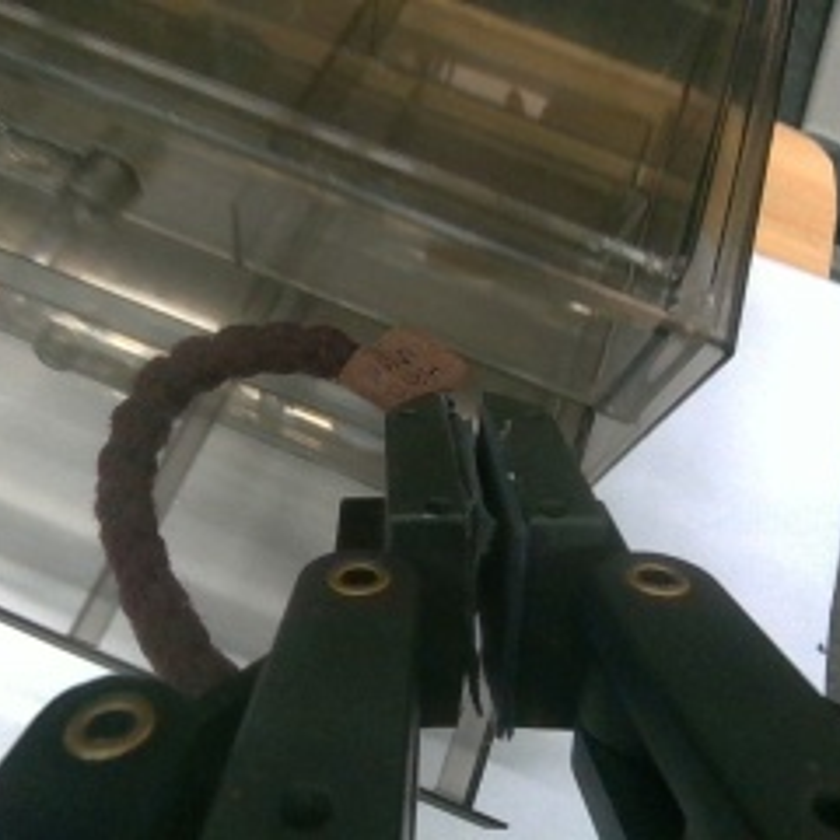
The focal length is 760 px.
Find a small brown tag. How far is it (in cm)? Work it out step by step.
Pixel: (407, 365)
Opposite edges: (346, 383), (453, 350)
Size in pixels = √((453 - 346)² + (383 - 350)²) = 112 px
Actual size ≈ 1.9 cm
Distance from the camera = focal length · actual size / size in pixels = 760 · 1.9 / 112 = 12.9 cm
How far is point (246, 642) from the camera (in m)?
0.184
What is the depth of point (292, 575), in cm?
19.2
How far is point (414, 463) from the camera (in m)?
0.089
